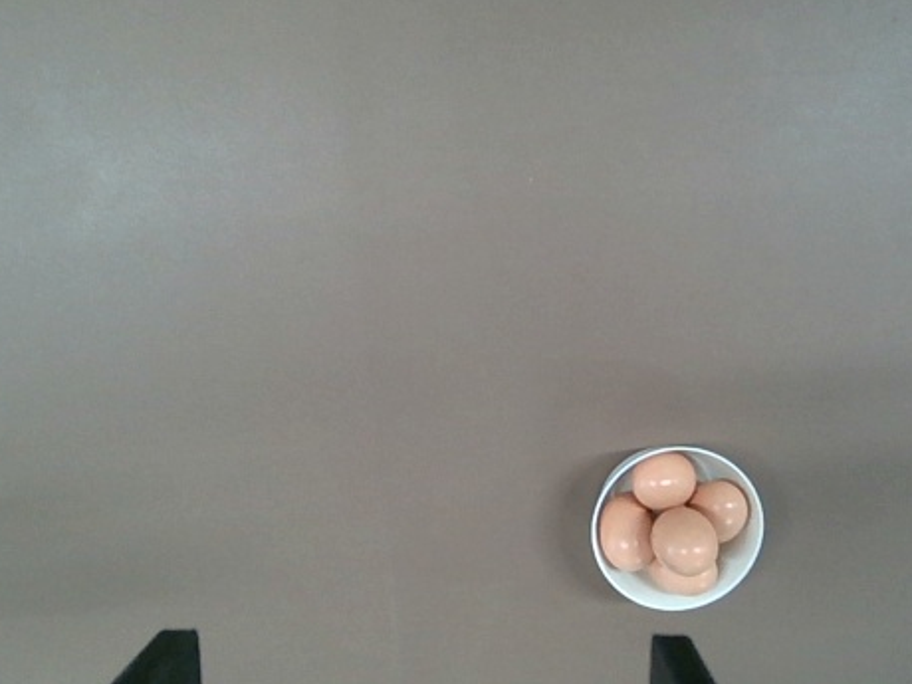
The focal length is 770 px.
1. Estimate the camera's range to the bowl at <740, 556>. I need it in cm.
Roughly 53.0 centimetres.
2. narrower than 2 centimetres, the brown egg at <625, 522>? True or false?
False.
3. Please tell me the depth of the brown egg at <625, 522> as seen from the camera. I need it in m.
Roughly 0.522 metres.
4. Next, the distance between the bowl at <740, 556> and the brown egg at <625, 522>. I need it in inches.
Roughly 3.4 inches.
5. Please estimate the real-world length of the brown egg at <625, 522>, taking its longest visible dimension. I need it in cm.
Roughly 5.1 centimetres.
